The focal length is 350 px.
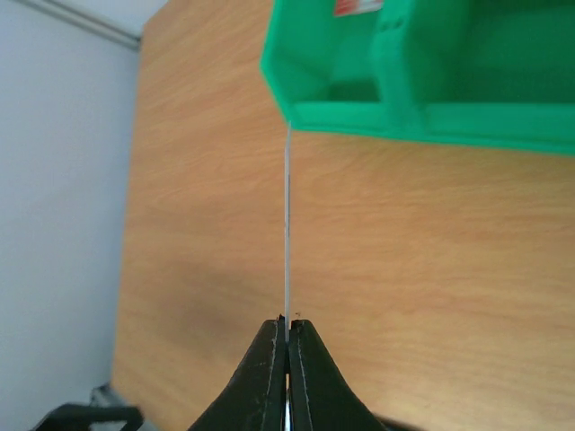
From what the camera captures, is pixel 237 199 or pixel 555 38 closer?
pixel 555 38

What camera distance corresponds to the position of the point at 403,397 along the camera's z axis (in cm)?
25.8

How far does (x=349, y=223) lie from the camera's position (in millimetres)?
307

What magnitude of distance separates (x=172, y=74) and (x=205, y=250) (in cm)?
31.4

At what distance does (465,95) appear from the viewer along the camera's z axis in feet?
0.796

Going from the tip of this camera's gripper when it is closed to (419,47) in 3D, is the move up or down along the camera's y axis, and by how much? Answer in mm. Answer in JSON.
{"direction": "up", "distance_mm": 132}

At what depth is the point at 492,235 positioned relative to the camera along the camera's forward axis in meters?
0.227

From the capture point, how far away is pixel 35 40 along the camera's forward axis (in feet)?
2.096

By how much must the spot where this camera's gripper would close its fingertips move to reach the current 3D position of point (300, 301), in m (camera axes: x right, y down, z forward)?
(0.014, 0.051, 0.243)

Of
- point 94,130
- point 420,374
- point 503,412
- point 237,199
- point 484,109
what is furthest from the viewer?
point 94,130

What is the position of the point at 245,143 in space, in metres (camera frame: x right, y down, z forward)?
(-0.047, -0.083, 0.422)

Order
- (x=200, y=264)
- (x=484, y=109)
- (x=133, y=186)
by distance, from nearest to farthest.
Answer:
(x=484, y=109)
(x=200, y=264)
(x=133, y=186)

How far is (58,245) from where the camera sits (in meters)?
0.658

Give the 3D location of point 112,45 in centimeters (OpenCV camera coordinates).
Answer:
(-36.1, -35.1, 73.3)

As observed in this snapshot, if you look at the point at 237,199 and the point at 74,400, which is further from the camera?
the point at 74,400

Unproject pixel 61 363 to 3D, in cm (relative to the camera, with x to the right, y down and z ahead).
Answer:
(-42.3, 28.5, 66.2)

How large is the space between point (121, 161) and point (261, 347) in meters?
0.759

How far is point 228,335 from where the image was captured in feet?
1.349

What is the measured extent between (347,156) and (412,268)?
0.370ft

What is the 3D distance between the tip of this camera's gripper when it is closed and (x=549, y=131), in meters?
0.175

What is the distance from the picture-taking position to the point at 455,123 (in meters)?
0.210

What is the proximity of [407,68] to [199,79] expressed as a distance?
0.383 m

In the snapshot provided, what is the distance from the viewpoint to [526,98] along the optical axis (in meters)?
0.217

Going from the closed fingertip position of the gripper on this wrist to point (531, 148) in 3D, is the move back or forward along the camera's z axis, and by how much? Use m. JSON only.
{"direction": "forward", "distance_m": 0.094}

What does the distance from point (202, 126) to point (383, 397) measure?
397 millimetres

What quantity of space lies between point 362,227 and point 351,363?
113 mm
